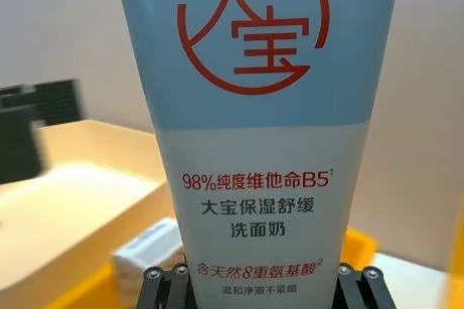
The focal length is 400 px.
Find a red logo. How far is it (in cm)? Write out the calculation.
Position in the image: (273, 28)
Endpoints: (177, 17), (329, 17)
Size in pixels = 329 - 177 = 152 px
Real size ~ 2.9 cm
Depth = focal length * real size / size in pixels = 400 * 2.9 / 152 = 7.6 cm
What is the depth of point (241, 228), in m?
0.107
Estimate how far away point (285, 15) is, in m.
0.075
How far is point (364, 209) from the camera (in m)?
0.474
